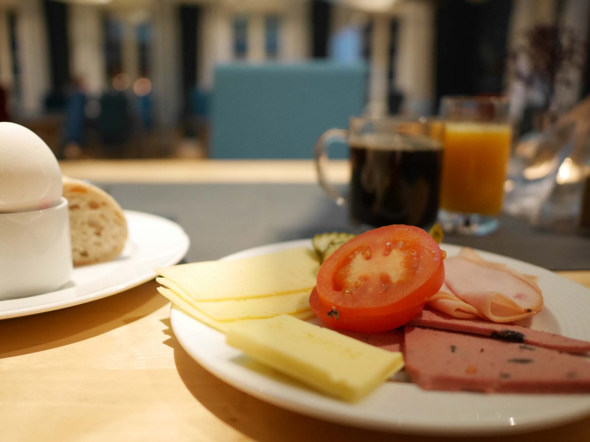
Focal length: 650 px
Depth estimate for the bread roll at x=94, y=223, please. Answer in cm. Answer: 41.9
Quick question, how long is the sliced tomato at x=378, y=278 in cm? Answer: 6.9
Depth to the yellow cheese slice at x=316, y=355, please. Answer in cm. Answer: 27.3
Report the depth value at the rolled ham slice at x=492, y=288. Answer in cm. Answer: 34.9
